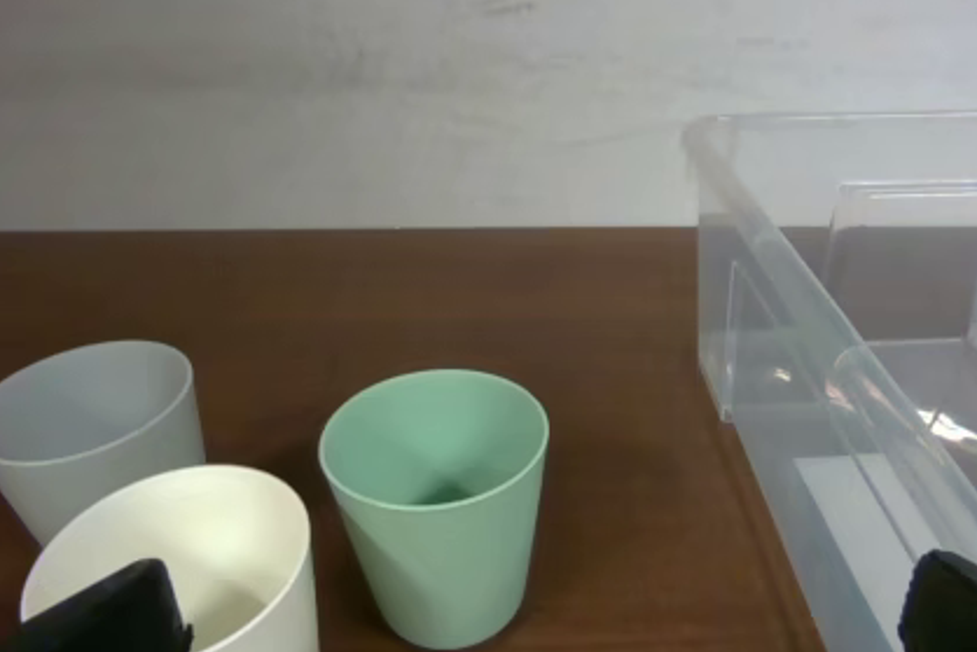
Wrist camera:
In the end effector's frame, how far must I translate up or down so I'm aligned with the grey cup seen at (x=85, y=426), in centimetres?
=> Down 10.4 centimetres.
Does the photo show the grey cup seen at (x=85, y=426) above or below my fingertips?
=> Above.
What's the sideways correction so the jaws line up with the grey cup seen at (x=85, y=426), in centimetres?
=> Left 19.6 centimetres.
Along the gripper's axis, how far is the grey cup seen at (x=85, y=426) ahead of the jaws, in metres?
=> 0.196 metres.
